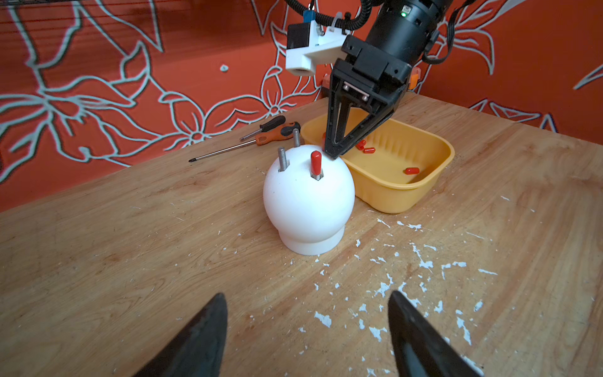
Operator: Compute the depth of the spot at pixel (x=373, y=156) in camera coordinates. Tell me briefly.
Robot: 17.2 inches, roughly.
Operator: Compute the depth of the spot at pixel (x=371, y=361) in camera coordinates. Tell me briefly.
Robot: 7.8 inches, roughly.
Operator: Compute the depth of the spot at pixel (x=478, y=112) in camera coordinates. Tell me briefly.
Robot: 21.8 inches, roughly.
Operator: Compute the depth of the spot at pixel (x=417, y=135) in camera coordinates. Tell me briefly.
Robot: 15.2 inches, roughly.
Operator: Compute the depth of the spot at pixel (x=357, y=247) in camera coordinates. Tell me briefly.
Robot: 11.3 inches, roughly.
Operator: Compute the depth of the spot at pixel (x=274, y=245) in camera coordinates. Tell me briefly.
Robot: 11.7 inches, roughly.
